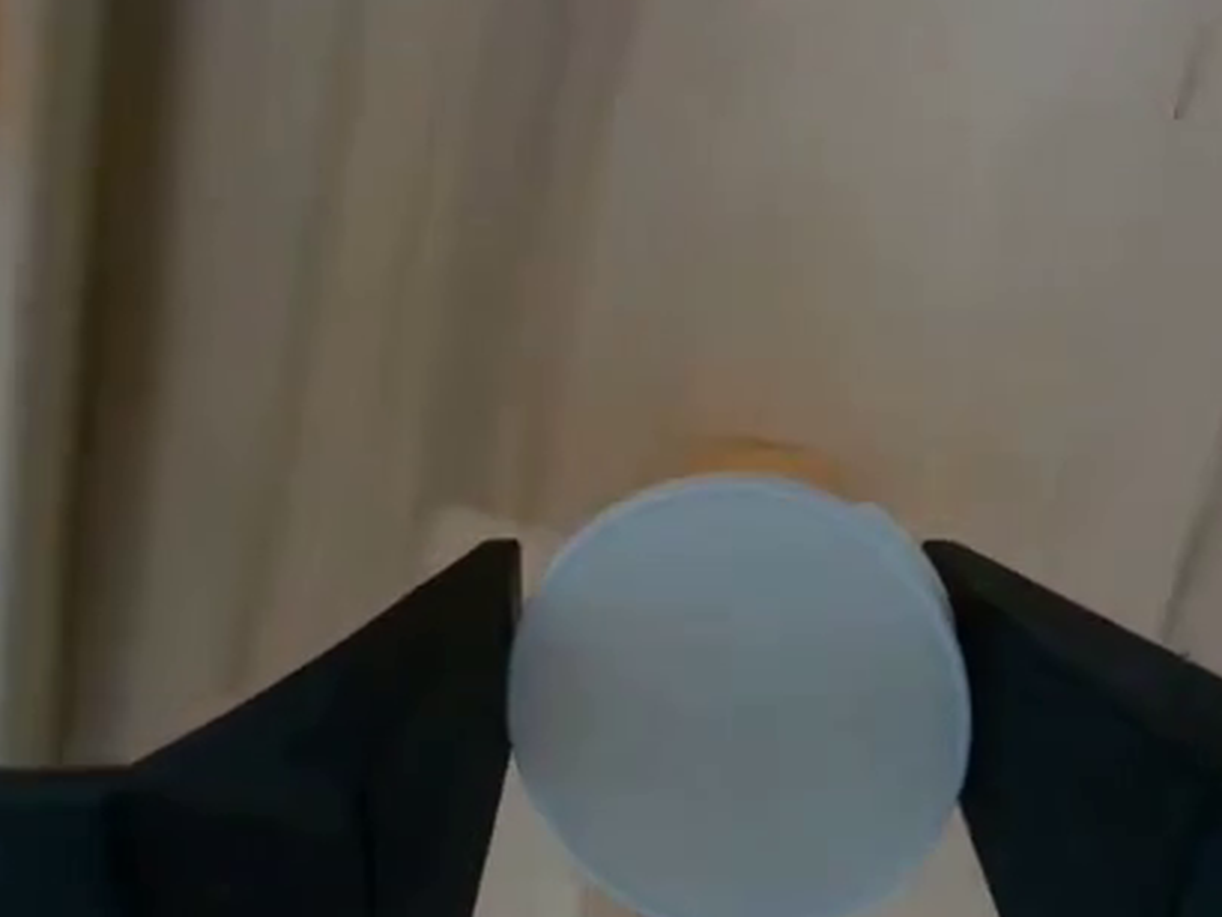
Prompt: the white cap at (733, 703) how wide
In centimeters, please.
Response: 4.3 centimeters

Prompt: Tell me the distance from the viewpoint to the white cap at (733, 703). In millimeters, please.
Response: 89 millimeters

